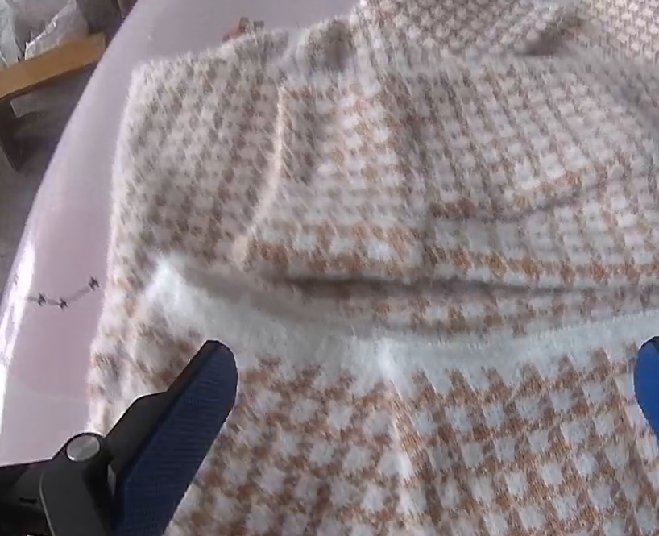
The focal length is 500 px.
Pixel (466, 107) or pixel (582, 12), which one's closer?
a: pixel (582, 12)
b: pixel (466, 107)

b: pixel (466, 107)

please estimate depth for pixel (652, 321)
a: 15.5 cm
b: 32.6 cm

a: 15.5 cm

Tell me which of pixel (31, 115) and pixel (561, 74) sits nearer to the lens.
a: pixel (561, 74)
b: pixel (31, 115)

a: pixel (561, 74)

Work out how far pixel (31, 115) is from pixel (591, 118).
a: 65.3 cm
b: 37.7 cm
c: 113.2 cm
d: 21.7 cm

c: 113.2 cm

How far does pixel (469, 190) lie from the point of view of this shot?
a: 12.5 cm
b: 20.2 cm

b: 20.2 cm

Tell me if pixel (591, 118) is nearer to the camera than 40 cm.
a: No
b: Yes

b: Yes

